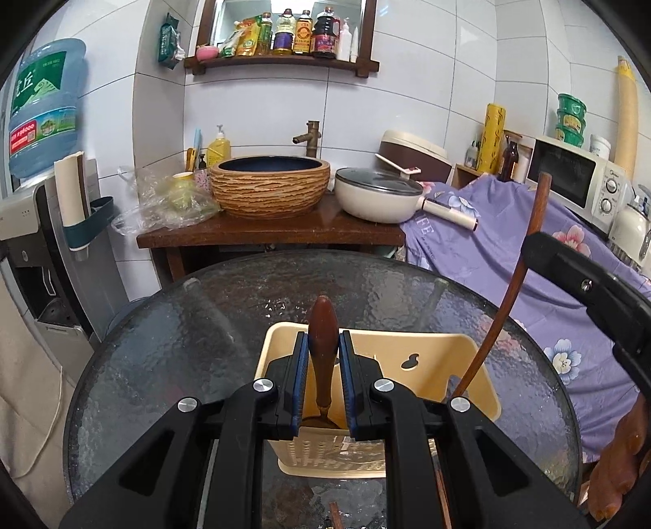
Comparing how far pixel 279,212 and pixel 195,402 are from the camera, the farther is pixel 279,212.
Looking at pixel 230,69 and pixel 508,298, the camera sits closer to pixel 508,298.
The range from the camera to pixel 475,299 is 456mm.
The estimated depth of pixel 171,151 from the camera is 727mm.
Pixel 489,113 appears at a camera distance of 779mm.
